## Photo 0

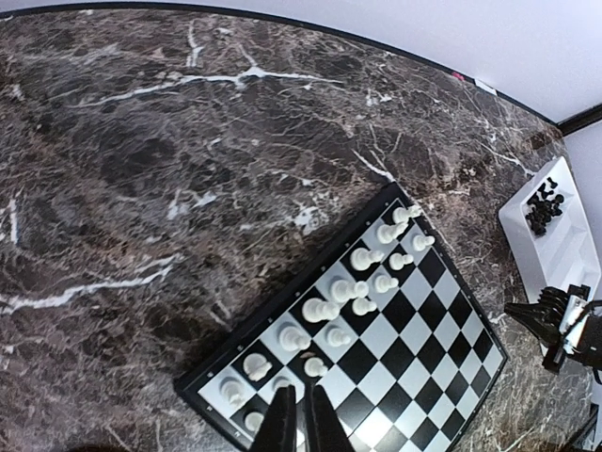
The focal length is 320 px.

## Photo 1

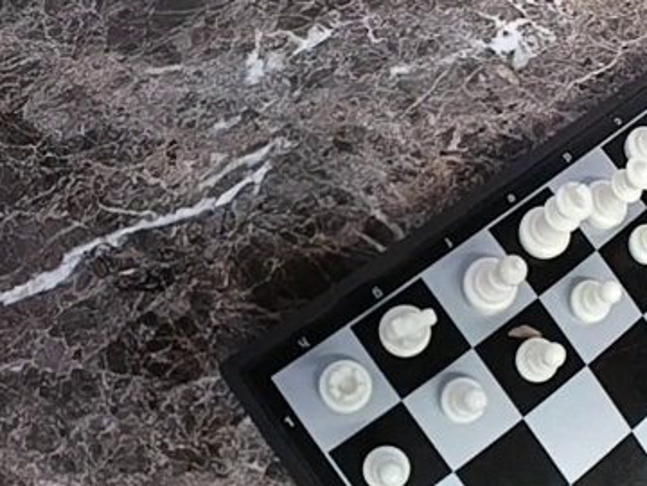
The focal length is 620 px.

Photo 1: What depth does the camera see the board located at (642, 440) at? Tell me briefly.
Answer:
Approximately 20.3 cm.
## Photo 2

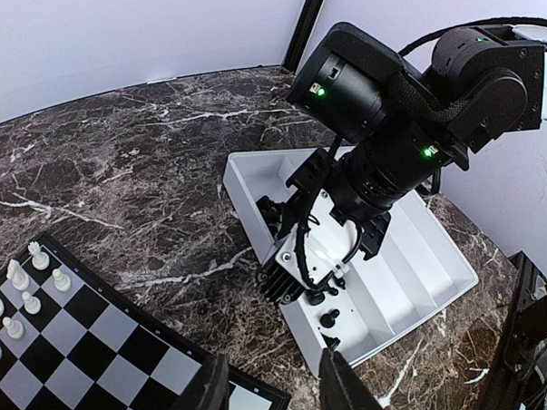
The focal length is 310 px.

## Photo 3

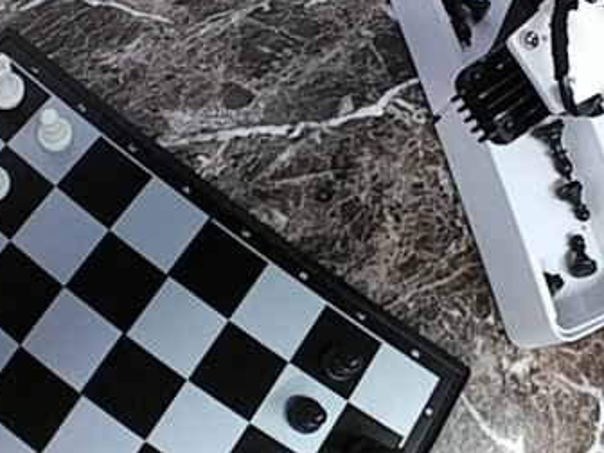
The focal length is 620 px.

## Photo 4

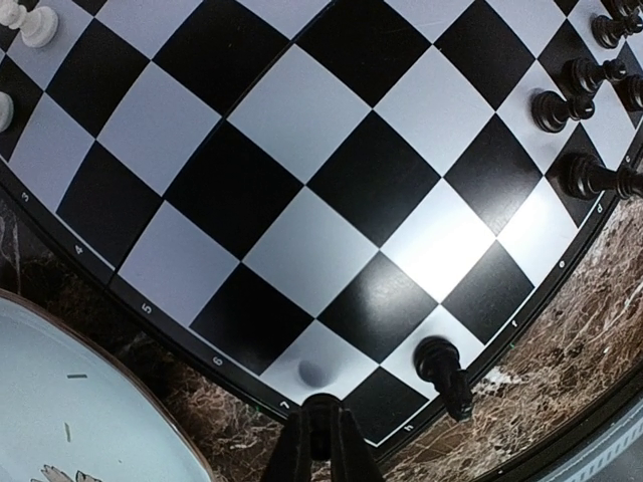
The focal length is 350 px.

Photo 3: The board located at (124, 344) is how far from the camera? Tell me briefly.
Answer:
Roughly 24.9 cm from the viewpoint.
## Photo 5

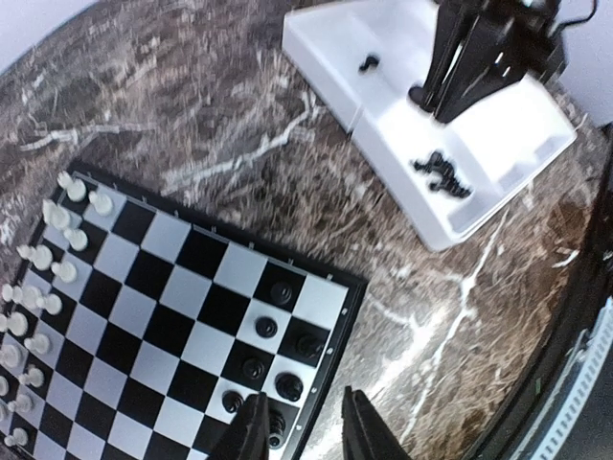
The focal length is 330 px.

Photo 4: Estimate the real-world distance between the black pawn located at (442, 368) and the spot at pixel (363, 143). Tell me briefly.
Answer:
They're about 8.0 cm apart.
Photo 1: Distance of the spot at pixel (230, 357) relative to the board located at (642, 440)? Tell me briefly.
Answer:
Around 15.7 cm, point to point.
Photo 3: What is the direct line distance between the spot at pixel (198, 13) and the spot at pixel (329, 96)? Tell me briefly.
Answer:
I get 8.5 cm.
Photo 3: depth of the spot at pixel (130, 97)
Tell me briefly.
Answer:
Maybe 29.6 cm.
